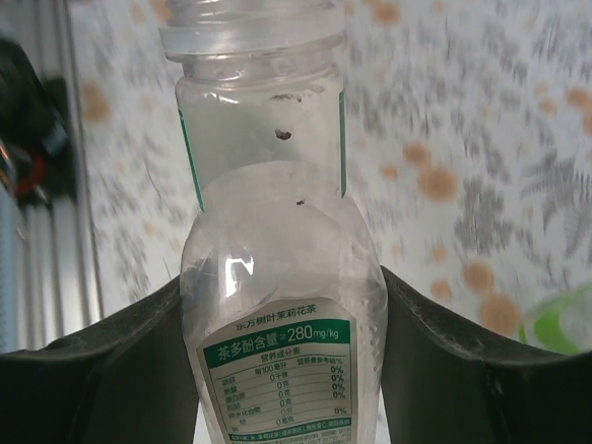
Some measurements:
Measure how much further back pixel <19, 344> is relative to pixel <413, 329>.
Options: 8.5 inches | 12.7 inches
12.7 inches
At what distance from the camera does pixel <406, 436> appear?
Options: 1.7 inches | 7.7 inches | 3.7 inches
3.7 inches
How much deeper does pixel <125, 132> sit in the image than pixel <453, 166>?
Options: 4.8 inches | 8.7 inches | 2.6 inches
2.6 inches
